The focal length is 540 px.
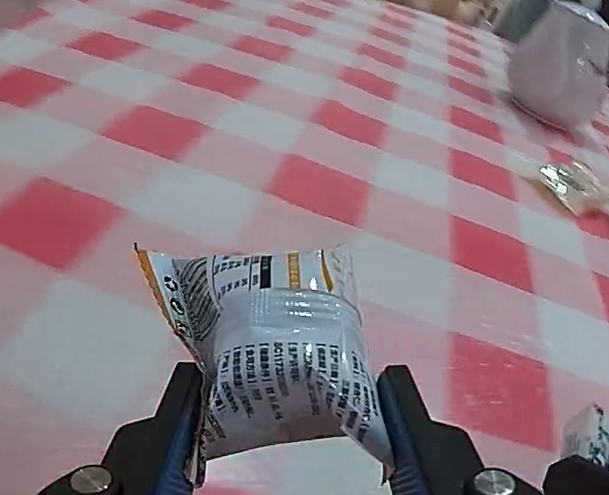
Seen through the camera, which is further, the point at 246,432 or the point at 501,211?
the point at 501,211

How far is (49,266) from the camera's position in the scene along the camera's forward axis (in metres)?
0.208

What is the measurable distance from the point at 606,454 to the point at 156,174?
0.808ft

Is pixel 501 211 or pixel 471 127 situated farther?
pixel 471 127

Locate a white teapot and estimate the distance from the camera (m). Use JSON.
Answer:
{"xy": [562, 65], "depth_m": 0.513}

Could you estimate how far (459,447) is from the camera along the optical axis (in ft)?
0.293

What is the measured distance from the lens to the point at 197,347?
0.117 metres

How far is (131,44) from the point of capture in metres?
0.425

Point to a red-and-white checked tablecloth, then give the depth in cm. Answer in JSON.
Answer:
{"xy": [209, 158], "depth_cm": 30.9}

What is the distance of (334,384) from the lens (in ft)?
0.329

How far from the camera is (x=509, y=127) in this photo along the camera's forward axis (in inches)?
20.36

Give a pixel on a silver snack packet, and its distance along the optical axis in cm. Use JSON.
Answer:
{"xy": [272, 349], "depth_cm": 10.3}

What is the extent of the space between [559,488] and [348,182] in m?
0.229

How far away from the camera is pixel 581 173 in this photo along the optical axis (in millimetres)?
426

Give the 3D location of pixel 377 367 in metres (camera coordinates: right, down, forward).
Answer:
(0.029, 0.049, 0.215)

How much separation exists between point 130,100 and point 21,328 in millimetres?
207

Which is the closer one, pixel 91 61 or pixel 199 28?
pixel 91 61

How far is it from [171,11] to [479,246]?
41.4 cm

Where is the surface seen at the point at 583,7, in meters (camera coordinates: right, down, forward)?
(0.321, -0.273, 0.520)

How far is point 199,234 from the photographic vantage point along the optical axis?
0.251m
